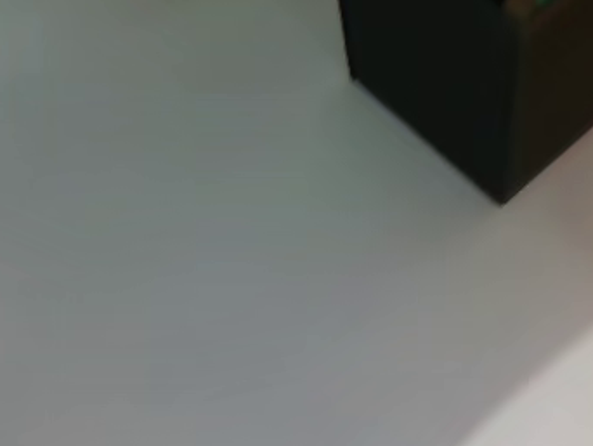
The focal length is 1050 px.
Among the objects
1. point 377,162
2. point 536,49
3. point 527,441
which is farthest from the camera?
point 377,162

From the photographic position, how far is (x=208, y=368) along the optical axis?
32.4 centimetres

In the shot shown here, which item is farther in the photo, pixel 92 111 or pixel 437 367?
pixel 92 111

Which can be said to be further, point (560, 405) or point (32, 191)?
point (32, 191)

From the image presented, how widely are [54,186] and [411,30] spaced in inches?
5.50

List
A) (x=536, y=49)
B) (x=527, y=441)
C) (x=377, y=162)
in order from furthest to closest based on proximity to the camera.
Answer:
(x=377, y=162) > (x=527, y=441) > (x=536, y=49)

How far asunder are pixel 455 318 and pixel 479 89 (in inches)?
2.99

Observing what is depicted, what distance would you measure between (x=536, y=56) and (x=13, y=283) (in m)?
0.185

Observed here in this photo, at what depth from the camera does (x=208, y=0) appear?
1.265 feet

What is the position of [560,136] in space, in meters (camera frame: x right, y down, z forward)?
(0.082, -0.027, 0.324)

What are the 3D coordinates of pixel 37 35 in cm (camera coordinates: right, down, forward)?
(-9.6, -6.9, 38.8)

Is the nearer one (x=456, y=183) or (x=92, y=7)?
(x=456, y=183)

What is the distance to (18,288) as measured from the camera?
1.127 ft

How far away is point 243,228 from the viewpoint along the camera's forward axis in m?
0.344

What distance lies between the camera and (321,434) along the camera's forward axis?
311 mm

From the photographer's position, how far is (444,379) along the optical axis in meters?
0.314

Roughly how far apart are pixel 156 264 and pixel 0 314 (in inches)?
2.03

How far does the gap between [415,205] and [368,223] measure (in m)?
0.016

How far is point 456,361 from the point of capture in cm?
31.6

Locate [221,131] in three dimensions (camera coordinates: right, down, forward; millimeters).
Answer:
(-26, -32, 360)

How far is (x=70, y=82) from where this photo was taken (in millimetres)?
377

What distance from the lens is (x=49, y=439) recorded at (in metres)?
0.321

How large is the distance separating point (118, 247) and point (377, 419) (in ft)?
0.333
